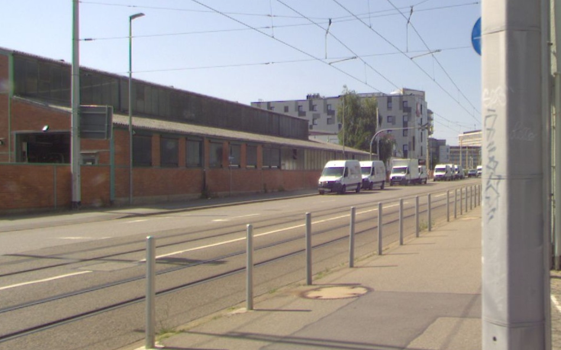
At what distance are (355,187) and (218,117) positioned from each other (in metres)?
13.0

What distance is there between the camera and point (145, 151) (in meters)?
32.2

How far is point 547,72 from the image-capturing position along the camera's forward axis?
2.94 m

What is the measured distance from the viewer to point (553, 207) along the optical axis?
2978 mm

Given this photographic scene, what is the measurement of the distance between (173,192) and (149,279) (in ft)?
85.7

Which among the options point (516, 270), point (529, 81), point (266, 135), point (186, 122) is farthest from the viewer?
point (266, 135)

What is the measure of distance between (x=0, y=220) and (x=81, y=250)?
11.5 meters

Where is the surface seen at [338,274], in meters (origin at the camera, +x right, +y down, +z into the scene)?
(0.86, 1.39, 8.44)

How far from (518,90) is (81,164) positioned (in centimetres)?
2650

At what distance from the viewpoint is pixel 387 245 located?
12.2 meters

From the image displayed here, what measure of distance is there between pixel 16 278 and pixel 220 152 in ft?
98.9

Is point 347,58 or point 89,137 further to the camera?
point 89,137

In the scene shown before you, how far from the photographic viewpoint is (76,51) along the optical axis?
89.5ft

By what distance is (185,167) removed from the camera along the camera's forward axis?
35.4 meters

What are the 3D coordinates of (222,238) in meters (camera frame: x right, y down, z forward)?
(-1.28, 1.42, 13.83)

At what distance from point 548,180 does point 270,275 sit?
6.22m

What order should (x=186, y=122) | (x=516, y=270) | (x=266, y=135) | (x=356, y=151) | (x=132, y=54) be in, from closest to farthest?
(x=516, y=270) → (x=132, y=54) → (x=186, y=122) → (x=266, y=135) → (x=356, y=151)

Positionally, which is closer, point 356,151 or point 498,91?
point 498,91

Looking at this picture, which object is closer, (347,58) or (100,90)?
(347,58)

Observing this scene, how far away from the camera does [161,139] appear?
110 feet

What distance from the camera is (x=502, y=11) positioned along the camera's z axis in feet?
9.70

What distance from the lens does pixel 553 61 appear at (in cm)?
297

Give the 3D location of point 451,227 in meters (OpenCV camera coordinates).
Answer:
(4.53, 1.34, 14.88)
